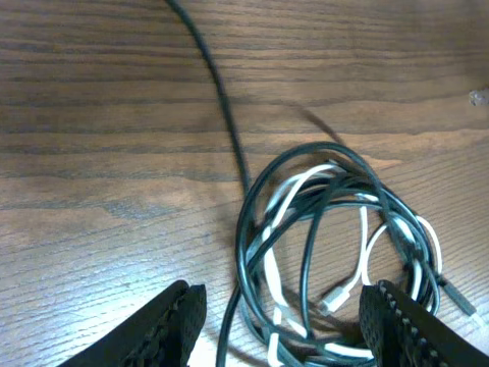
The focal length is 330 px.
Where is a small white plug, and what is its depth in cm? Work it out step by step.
Position in the image: (336, 297)
Edge pixels: (321, 313), (344, 289)
Apparent span = √((344 − 321)² + (313 − 289)²) = 33 px
Physical span ≈ 2.4 cm
Depth = focal length × physical span ÷ apparent span = 330 × 2.4 ÷ 33 = 24.0 cm
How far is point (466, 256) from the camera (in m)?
0.30
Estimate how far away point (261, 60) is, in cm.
21.1
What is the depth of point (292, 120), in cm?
22.1
